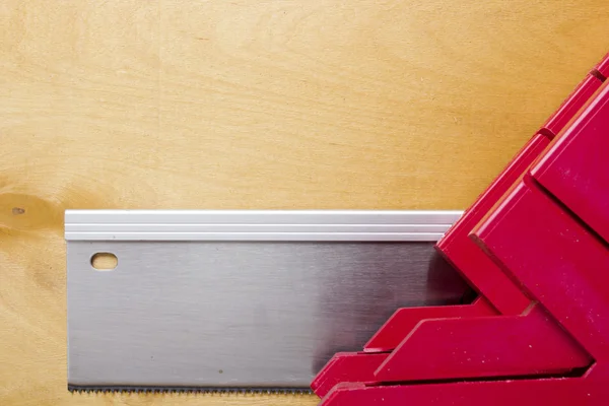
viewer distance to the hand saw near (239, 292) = 49 cm.
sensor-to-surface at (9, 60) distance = 48 cm.
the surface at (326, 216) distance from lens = 48 cm.
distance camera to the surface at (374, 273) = 49 cm.
